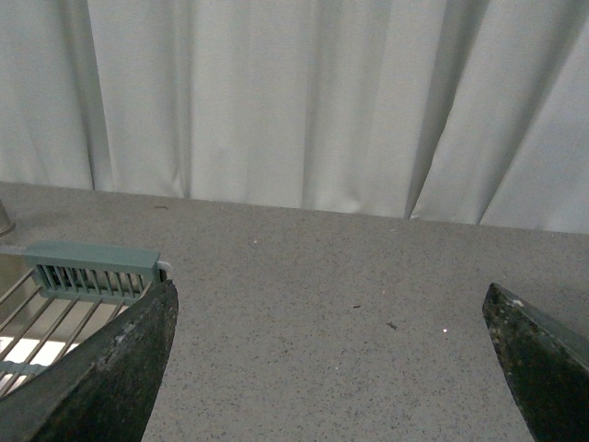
### Tell me the distance from the viewpoint to pixel (x=70, y=131).
~625 millimetres

### Compute the depth of pixel (x=248, y=187) in camera coordinates.
~657 millimetres

### Give the depth of pixel (x=70, y=20) relative to the camera.
~545 millimetres

### Who's closer to the camera, pixel (x=51, y=78) or pixel (x=67, y=276)?
pixel (x=67, y=276)

### Pixel (x=484, y=117) — depth?
~552 millimetres

